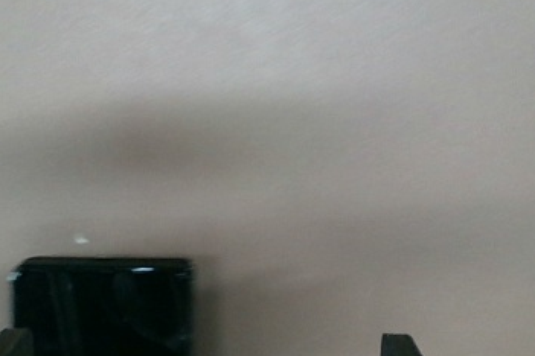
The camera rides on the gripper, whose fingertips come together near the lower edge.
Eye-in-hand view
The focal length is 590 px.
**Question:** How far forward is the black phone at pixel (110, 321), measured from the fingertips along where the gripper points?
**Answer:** Roughly 6.5 centimeters.

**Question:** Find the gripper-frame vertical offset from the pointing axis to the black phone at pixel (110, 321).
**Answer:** 2.1 centimeters down.

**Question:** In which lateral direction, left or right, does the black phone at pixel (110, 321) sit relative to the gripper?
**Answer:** Left.

